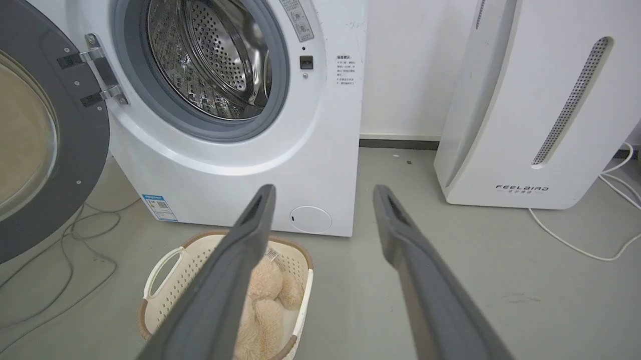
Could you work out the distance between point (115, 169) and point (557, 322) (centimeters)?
156.2 centimeters

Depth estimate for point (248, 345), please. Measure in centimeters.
44.8 centimeters

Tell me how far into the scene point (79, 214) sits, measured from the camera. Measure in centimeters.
85.3 centimeters

